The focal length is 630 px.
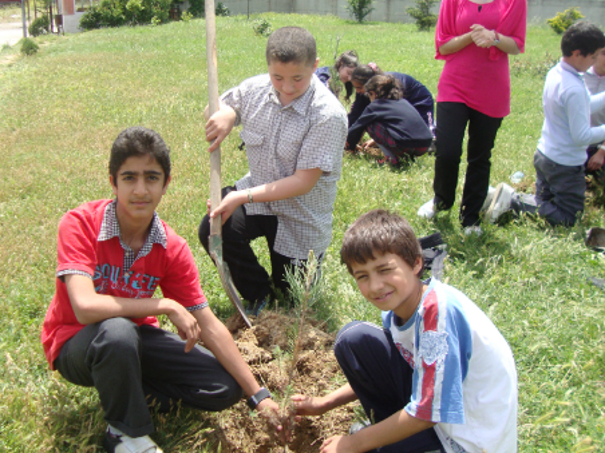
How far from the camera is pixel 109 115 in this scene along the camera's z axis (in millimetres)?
8558

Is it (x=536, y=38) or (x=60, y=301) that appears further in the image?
(x=536, y=38)

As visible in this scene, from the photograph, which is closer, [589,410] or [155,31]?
[589,410]

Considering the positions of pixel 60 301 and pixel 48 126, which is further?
pixel 48 126

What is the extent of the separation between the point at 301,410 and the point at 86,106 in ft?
25.8

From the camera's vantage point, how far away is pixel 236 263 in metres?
3.45

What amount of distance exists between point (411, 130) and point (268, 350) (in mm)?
3728

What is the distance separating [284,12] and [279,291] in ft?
126

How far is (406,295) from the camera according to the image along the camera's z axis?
2.00 m

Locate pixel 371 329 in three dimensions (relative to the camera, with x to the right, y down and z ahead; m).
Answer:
(0.25, 0.37, 2.32)

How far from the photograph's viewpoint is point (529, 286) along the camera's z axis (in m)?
3.73

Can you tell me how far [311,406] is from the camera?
2.41 m

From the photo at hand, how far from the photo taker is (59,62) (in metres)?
14.6

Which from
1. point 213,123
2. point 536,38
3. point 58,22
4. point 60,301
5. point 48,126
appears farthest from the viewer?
point 58,22

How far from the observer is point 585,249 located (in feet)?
13.9

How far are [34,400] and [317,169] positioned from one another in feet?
5.41

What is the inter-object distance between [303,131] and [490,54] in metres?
1.70

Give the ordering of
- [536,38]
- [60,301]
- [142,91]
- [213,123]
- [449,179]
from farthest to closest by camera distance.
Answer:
[536,38], [142,91], [449,179], [213,123], [60,301]

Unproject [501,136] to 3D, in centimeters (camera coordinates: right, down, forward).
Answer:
(233, -106, 751)

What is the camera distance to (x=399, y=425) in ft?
6.58

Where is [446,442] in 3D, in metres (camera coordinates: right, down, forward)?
(0.46, 0.70, 2.11)

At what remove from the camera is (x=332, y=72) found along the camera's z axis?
24.8ft

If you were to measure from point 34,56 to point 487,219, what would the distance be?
15.6 metres
